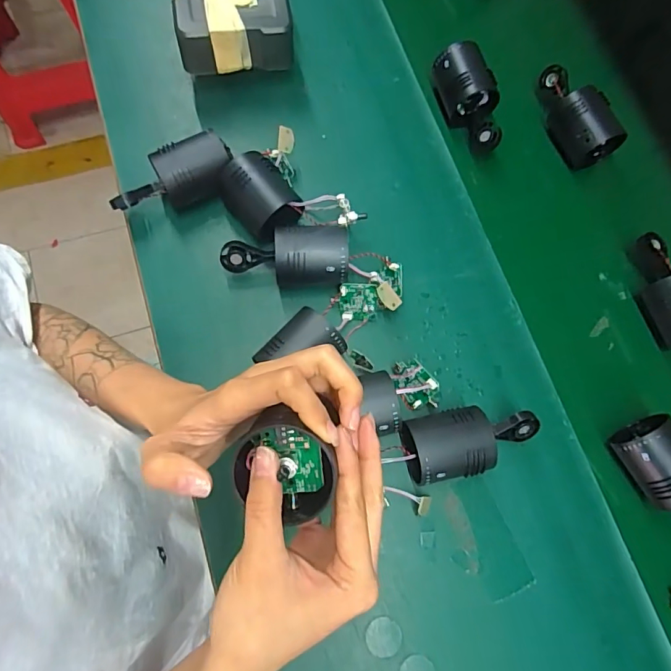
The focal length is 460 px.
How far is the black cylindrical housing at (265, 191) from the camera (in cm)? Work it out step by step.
Endpoints: (235, 156), (288, 226)
Real span ≈ 8.4 cm
Span in the image = √((288 − 235)² + (226 − 156)²) = 88 px
Distance = focal length × real span / span in the image = 460 × 8.4 / 88 = 43.9 cm
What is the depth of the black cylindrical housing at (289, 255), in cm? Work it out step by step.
Endpoints: (219, 257), (348, 257)
Real span ≈ 11.9 cm
Span in the image = 348 − 219 = 129 px
Distance = focal length × real span / span in the image = 460 × 11.9 / 129 = 42.4 cm
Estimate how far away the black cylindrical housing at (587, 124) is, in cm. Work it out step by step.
Endpoints: (546, 67), (602, 158)
Real span ≈ 11.8 cm
Span in the image = √((602 − 546)² + (158 − 67)²) = 107 px
Distance = focal length × real span / span in the image = 460 × 11.8 / 107 = 50.7 cm
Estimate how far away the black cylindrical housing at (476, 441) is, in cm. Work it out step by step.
Endpoints: (405, 452), (539, 425)
Real span ≈ 11.8 cm
Span in the image = √((539 − 405)² + (452 − 425)²) = 137 px
Distance = focal length × real span / span in the image = 460 × 11.8 / 137 = 39.6 cm
